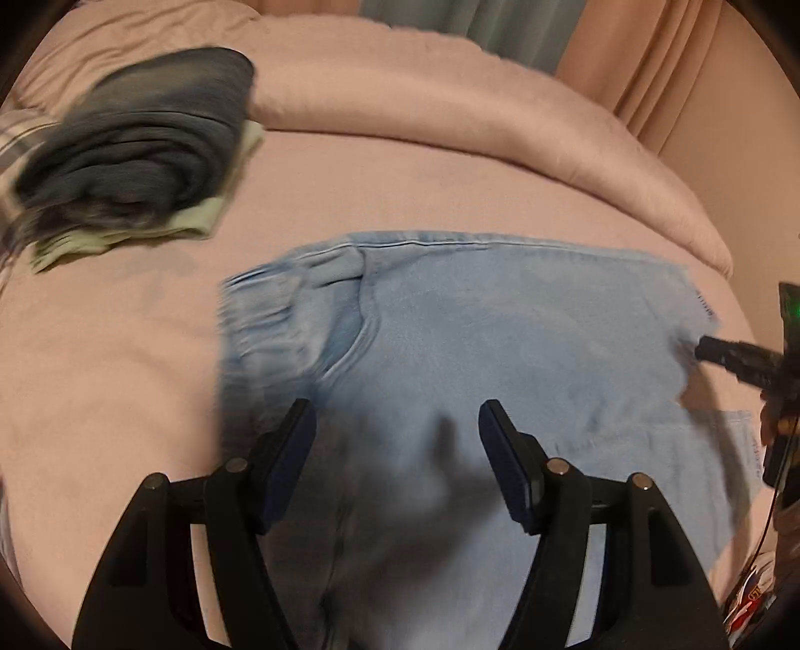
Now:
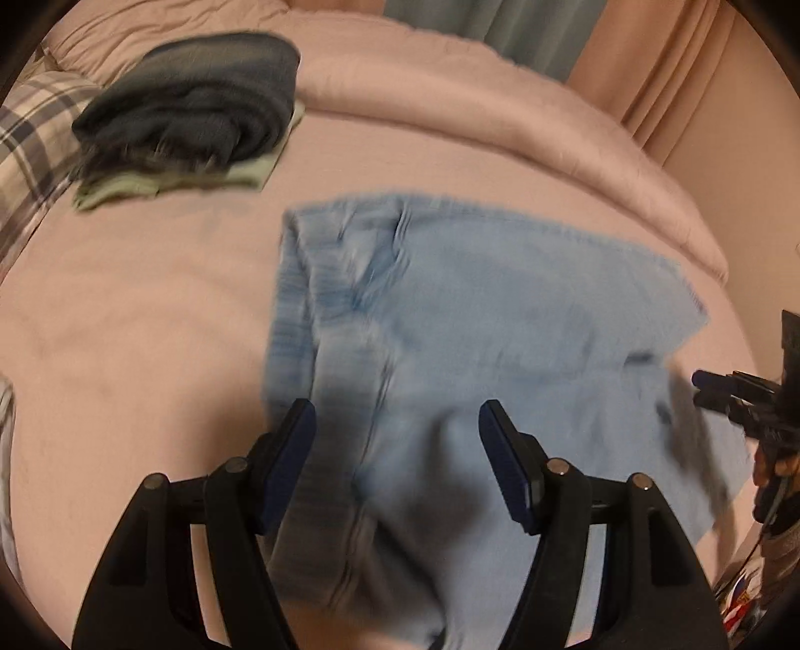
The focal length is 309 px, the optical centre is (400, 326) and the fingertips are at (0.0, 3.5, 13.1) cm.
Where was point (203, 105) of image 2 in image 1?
[132, 150]
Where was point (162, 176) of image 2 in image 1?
[106, 232]
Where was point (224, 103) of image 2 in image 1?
[152, 145]
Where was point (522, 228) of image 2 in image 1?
[518, 254]
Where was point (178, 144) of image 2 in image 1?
[111, 201]
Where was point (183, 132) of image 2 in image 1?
[112, 187]
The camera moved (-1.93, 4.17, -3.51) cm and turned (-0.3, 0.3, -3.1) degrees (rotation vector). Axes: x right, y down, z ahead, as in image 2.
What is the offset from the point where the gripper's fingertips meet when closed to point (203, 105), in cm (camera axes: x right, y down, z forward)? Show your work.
Match in image 1: (132, 150)
Lens distortion: too large to triangulate
Depth by eye ≈ 14.6 cm
Right of the camera ≈ -14.4 cm
Down from the camera ≈ -16.1 cm
Offset = (right, down, depth) − fingertips = (-14.4, -16.1, 14.6) − (0.0, 3.5, 13.1) = (-14.4, -19.6, 1.5) cm
Would closing now pinch that exact spot? no
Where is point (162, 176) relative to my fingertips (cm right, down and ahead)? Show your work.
Match in image 1: (106, 232)
Lens distortion: too large to triangulate
Depth by eye ≈ 17.7 cm
Right of the camera ≈ -19.9 cm
Down from the camera ≈ -12.5 cm
Offset = (right, down, depth) − fingertips = (-19.9, -12.5, 17.7) − (0.0, 3.5, 13.1) = (-19.9, -16.0, 4.6) cm
Would closing now pinch that exact spot? no
